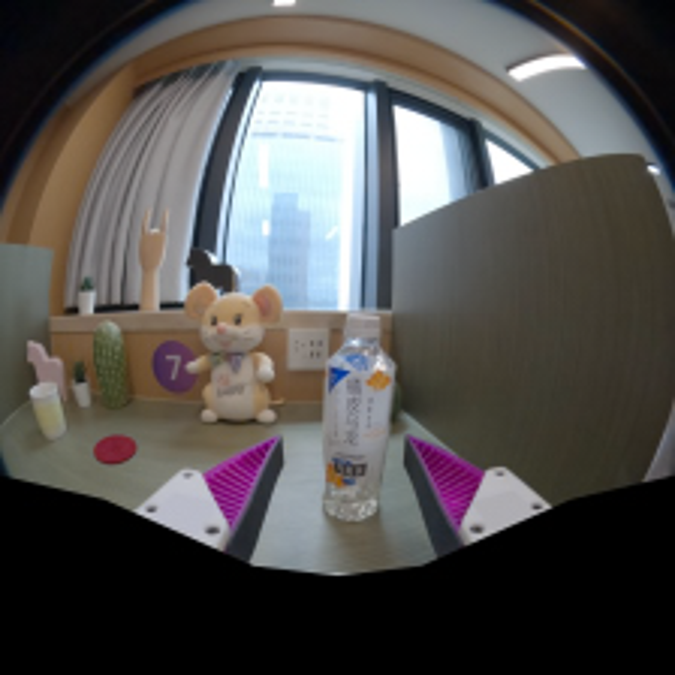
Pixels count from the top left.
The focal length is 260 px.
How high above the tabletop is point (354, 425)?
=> Its height is 123 millimetres.
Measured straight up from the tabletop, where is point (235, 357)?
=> It's 126 millimetres up.
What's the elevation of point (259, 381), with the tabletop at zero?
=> It's 79 millimetres up.
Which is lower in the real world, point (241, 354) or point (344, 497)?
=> Point (344, 497) is lower.
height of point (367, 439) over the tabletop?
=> Its height is 110 millimetres.
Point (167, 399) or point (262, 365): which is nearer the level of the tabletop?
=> It's point (167, 399).
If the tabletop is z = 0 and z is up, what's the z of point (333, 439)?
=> Its height is 105 millimetres.
